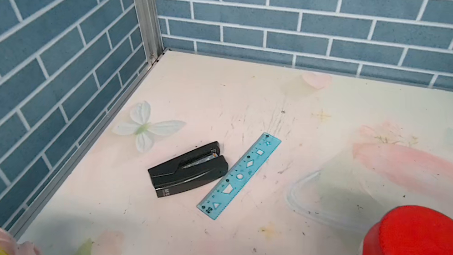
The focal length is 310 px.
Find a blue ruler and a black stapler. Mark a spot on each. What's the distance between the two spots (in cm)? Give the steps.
Blue ruler: pixel (240, 173), depth ≈ 41.7 cm
Black stapler: pixel (198, 167), depth ≈ 39.9 cm
Difference in the image plane ≈ 5.8 cm
Depth difference = 41.7 - 39.9 = 1.8 cm
Total distance = √(difference in the image plane² + depth difference²) = √(5.8² + 1.8²) = 6.1 cm
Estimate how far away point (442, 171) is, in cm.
40.9
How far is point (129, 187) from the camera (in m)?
0.413
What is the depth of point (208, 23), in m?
0.599
